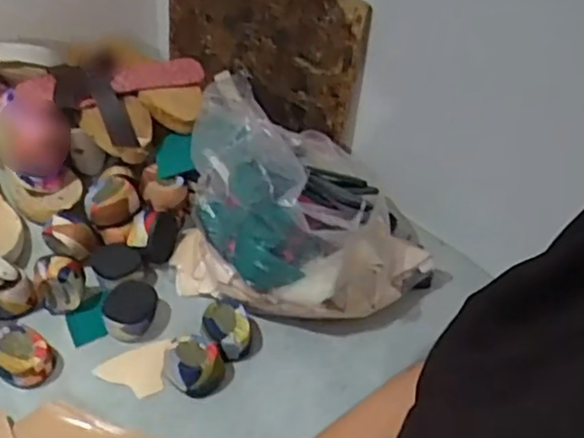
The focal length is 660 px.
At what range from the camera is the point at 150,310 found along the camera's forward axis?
2.291 feet

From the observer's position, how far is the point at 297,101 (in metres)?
0.871

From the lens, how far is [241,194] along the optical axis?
69.2 centimetres

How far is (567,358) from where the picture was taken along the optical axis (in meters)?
0.271

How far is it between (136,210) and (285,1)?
1.003ft

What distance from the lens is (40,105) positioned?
0.824 m

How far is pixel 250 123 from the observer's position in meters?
0.698

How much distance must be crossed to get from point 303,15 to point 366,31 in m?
0.101

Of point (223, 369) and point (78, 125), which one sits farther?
point (78, 125)

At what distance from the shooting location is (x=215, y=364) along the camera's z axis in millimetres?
650

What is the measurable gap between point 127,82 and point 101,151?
0.097m

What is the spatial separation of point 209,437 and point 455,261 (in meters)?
0.374

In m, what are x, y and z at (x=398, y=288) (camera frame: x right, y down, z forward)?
(0.117, 0.077, 0.732)

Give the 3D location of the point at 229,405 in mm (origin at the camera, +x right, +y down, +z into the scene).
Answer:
(-62, 184, 656)

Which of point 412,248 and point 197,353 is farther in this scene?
point 412,248

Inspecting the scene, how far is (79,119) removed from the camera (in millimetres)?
821

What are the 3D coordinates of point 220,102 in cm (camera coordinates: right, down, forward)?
(-8.1, -13.1, 74.5)

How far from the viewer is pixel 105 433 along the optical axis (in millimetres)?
612

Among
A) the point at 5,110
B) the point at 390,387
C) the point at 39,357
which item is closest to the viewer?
the point at 390,387

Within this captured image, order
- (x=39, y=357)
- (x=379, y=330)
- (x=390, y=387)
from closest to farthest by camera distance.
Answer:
(x=390, y=387) → (x=39, y=357) → (x=379, y=330)

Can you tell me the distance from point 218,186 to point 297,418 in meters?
0.255

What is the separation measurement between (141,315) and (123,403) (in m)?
0.090
